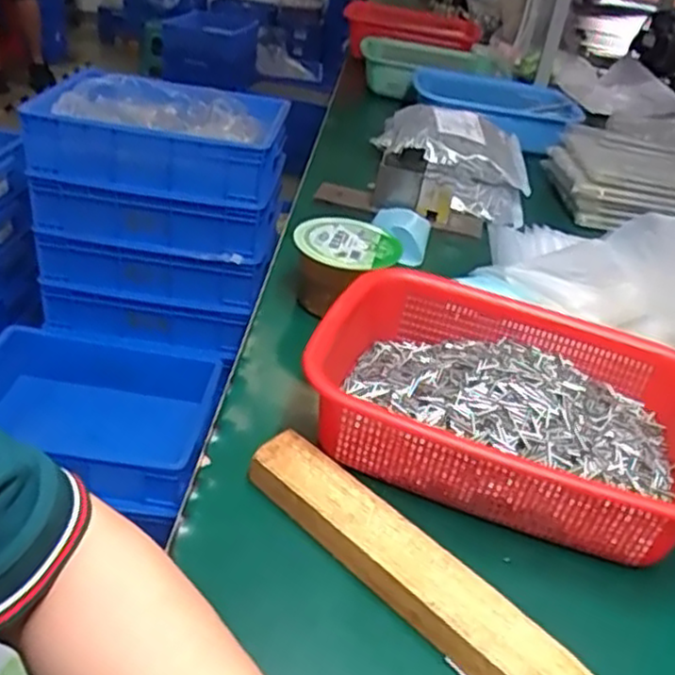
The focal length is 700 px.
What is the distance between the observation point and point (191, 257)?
122.8 centimetres

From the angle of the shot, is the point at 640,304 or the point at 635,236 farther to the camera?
the point at 640,304

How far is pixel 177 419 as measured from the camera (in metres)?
1.337

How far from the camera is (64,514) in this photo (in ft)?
1.104

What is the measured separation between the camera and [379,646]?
384 millimetres

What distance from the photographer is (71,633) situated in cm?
30.8

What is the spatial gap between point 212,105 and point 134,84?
181mm

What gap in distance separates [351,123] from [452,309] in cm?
92.6

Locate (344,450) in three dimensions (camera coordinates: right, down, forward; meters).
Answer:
(0.005, 0.077, 0.484)

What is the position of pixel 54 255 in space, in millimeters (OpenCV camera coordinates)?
(-495, -144, 1231)

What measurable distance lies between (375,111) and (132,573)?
1185 millimetres

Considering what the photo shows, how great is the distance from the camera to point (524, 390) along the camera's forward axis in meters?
0.510

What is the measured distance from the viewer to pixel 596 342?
580mm

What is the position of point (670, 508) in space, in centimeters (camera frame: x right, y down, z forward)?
(19.2, 9.8, 40.5)

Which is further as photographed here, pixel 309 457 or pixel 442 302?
pixel 442 302

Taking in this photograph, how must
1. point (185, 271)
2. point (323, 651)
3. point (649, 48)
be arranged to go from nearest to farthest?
point (323, 651), point (185, 271), point (649, 48)

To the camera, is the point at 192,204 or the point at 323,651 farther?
the point at 192,204

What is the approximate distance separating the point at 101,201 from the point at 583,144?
0.772 metres

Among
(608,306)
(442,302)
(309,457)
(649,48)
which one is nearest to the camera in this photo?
(309,457)

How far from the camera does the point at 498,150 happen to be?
951mm

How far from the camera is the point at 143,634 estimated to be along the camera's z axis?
31.0 cm

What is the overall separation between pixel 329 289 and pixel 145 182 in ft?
2.119

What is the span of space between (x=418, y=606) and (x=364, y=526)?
57mm
